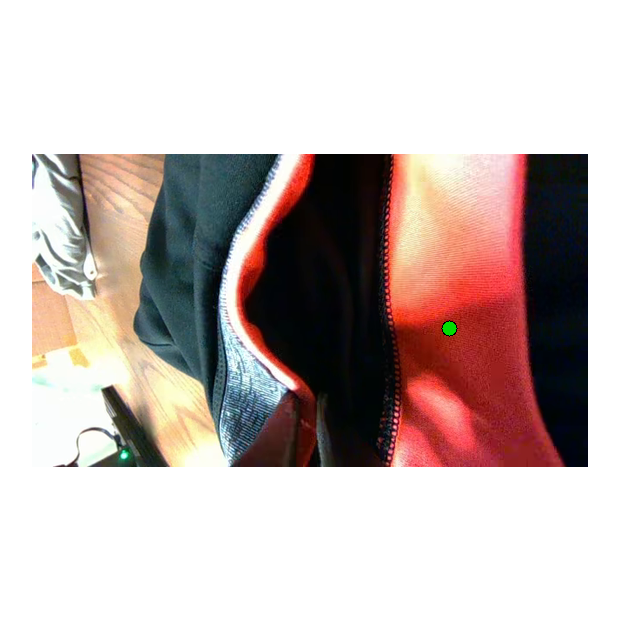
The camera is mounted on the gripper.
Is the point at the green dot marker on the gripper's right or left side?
right

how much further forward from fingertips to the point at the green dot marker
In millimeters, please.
10

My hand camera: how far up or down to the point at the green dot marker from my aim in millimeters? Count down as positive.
-27

